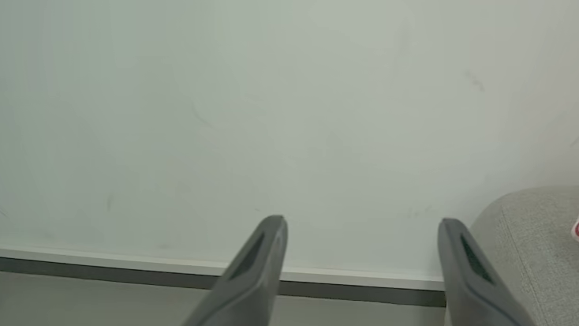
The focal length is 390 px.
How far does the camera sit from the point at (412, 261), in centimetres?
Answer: Around 67.4 centimetres.
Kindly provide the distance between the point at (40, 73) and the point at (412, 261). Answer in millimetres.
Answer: Around 702 millimetres.
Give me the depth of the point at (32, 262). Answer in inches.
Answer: Its depth is about 35.7 inches.
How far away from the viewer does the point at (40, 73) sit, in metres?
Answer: Its depth is about 0.710 metres.
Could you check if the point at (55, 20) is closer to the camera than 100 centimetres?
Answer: Yes.
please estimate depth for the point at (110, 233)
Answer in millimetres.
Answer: 828 millimetres or so.
